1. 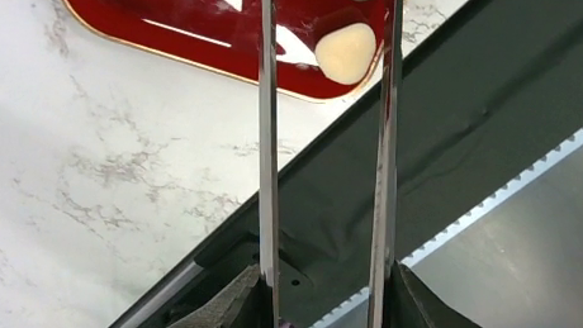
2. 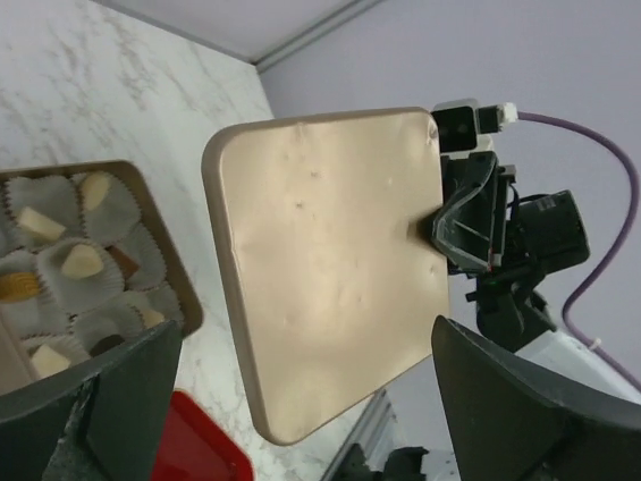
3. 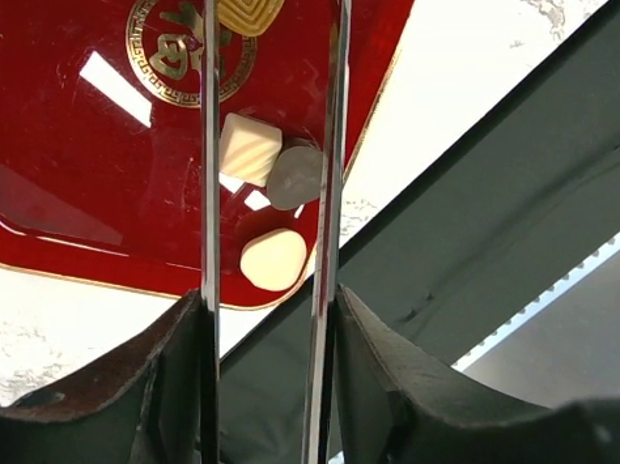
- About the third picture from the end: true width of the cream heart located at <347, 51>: 3.2 centimeters
